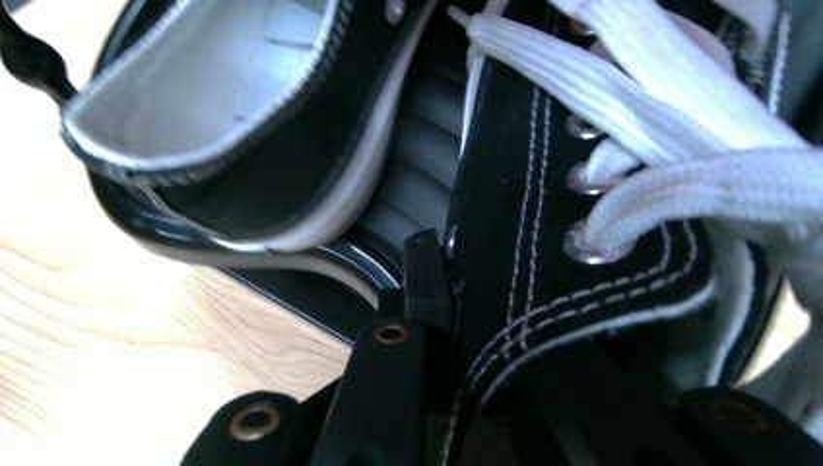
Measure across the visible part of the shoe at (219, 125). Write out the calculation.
Real size ≈ 9.3 cm
Edges: (63, 125), (391, 125)
Apparent size = 391 − 63 = 328 px
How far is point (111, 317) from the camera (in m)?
0.26
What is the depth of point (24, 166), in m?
0.30
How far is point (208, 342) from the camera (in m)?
0.25
